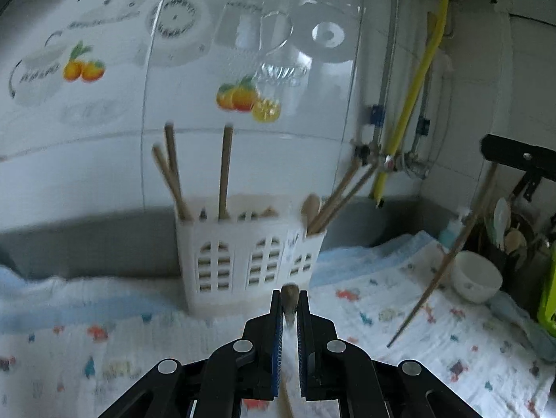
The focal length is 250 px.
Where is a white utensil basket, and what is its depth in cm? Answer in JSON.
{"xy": [232, 261], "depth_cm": 26.9}
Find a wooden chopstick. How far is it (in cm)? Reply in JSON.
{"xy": [184, 213], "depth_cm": 21.7}
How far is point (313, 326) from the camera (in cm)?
9.3
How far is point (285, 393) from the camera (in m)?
0.217
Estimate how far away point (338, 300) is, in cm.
36.8
